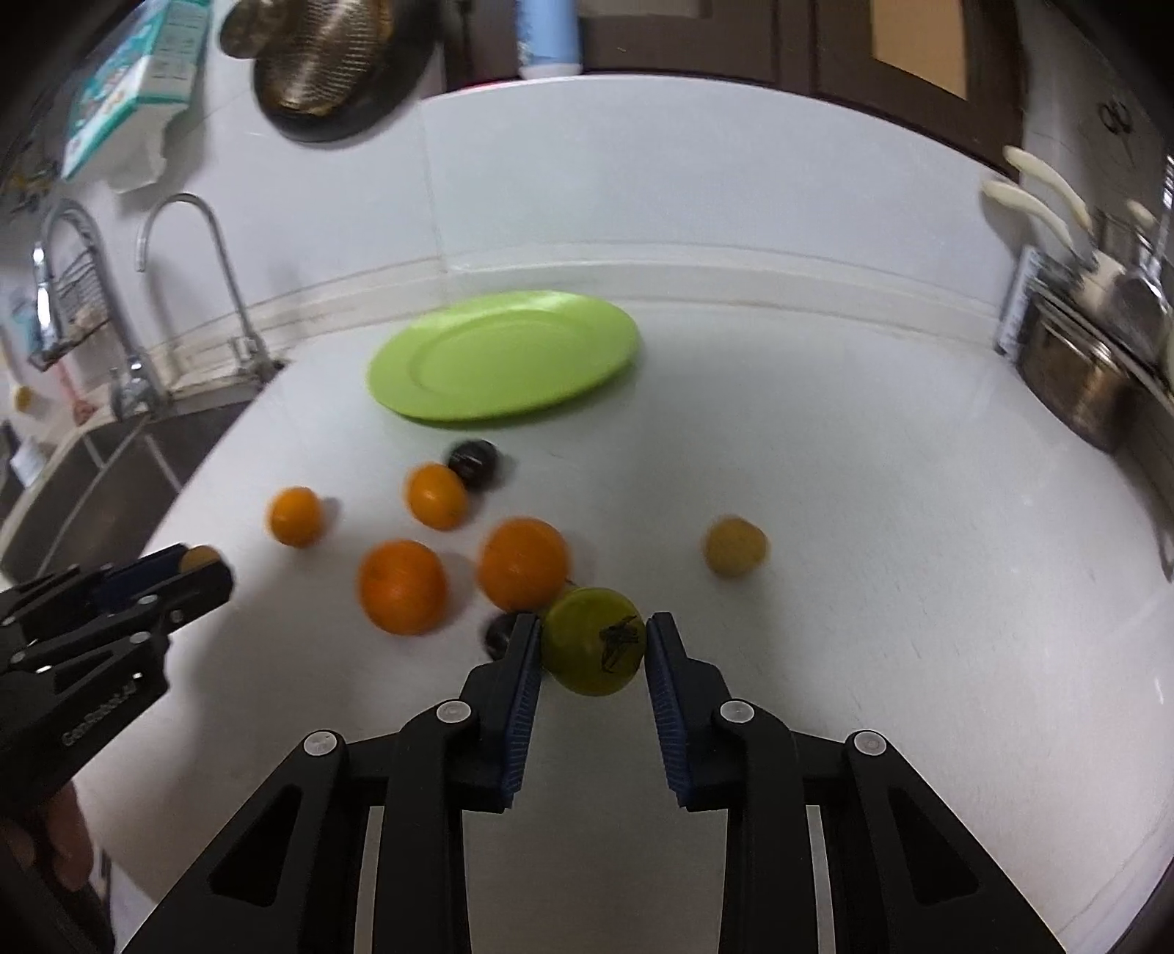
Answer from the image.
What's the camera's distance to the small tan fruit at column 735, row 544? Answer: 188mm
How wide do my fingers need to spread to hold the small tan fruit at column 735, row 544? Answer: 27mm
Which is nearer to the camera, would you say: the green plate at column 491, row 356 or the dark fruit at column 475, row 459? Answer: the dark fruit
